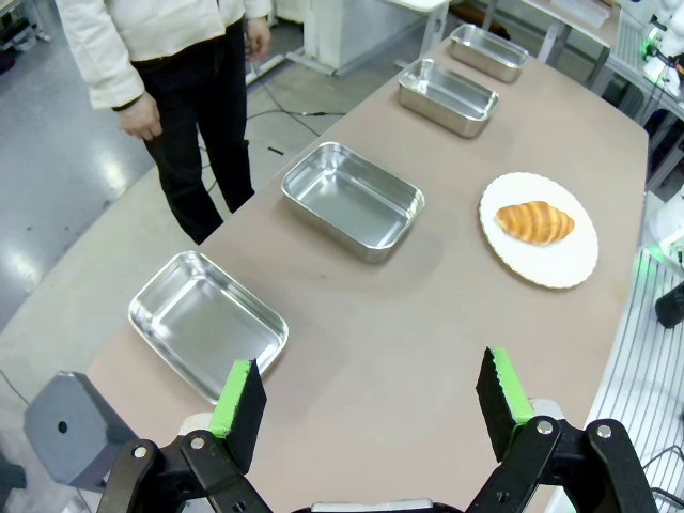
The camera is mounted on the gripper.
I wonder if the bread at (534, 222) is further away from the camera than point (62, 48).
no

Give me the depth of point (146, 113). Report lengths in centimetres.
~70.5 centimetres

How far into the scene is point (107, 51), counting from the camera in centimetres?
~55.1 centimetres

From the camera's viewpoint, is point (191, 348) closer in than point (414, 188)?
yes

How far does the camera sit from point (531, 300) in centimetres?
~52.5 centimetres

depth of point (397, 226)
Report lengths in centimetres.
~57.0 centimetres

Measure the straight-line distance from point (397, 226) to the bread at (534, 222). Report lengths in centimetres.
~21.8 centimetres

